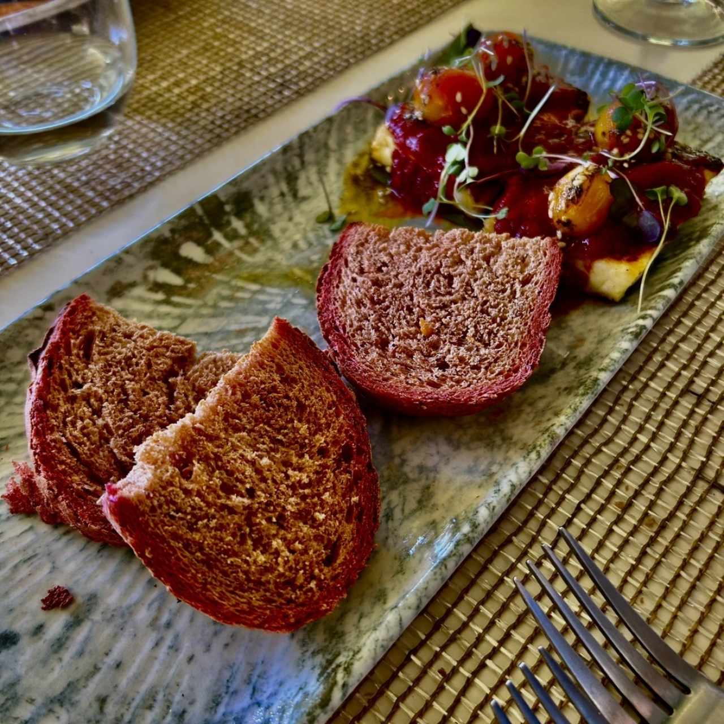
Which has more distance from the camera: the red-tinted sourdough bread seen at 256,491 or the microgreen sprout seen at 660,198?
microgreen sprout

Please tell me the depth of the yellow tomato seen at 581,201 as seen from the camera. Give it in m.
0.343

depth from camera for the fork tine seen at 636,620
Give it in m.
0.265

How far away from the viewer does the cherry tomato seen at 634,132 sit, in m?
0.358

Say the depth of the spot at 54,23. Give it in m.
0.425

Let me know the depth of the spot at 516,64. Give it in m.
0.398

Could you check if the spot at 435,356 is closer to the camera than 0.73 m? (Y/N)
Y.

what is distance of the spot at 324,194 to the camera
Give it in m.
0.406

